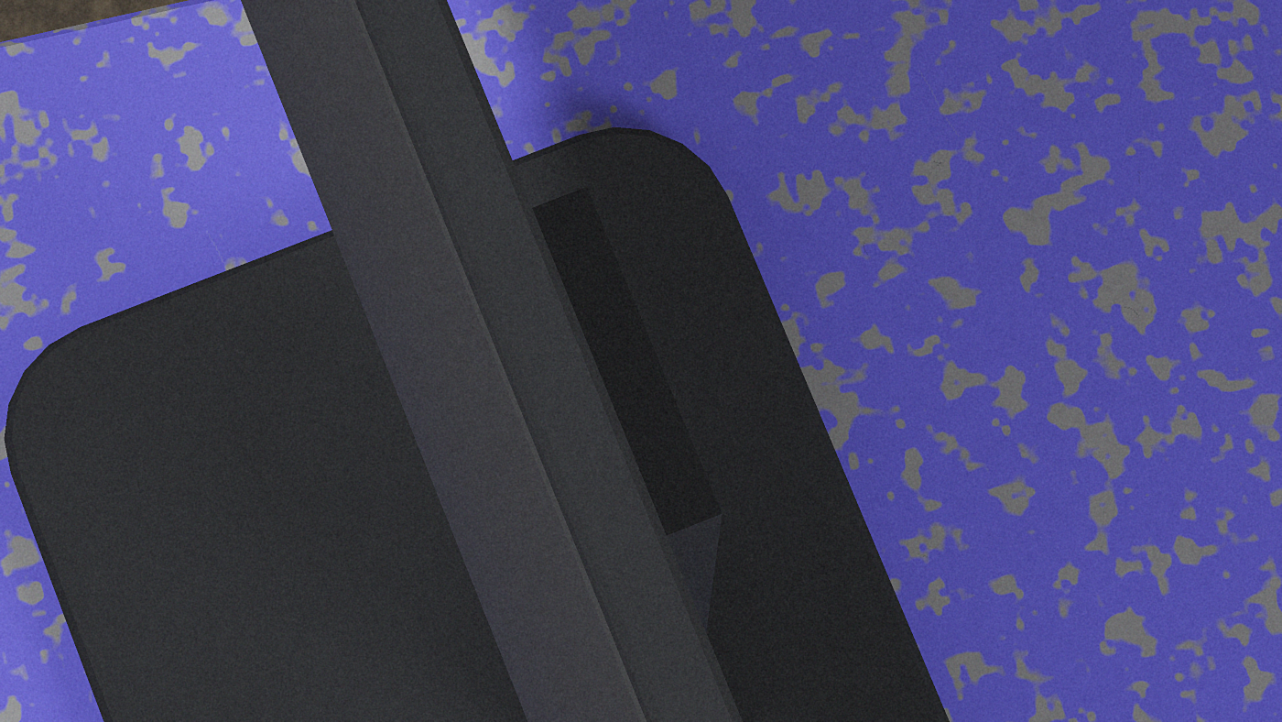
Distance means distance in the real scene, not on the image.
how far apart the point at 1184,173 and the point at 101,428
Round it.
25 cm
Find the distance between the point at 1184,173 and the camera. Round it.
91 cm
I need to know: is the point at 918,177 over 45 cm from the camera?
yes
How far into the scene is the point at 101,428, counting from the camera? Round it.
89 cm
